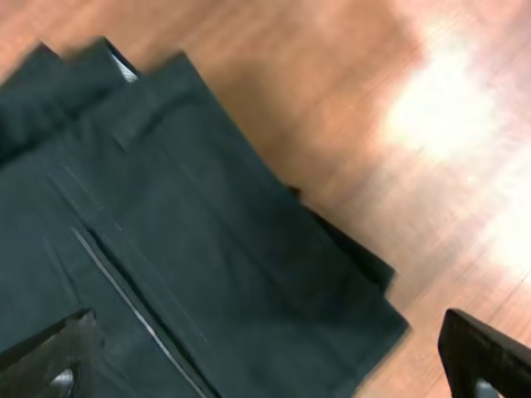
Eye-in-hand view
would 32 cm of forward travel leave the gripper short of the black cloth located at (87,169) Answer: No.
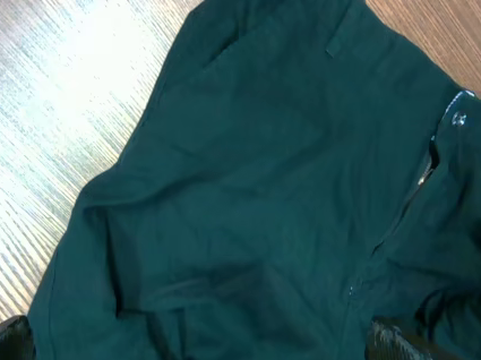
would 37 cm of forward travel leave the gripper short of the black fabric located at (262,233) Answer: No.
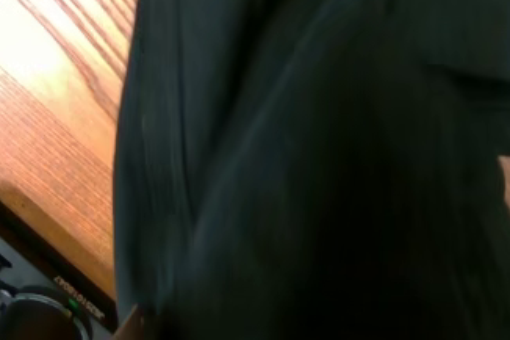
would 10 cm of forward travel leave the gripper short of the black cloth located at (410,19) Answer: Yes.
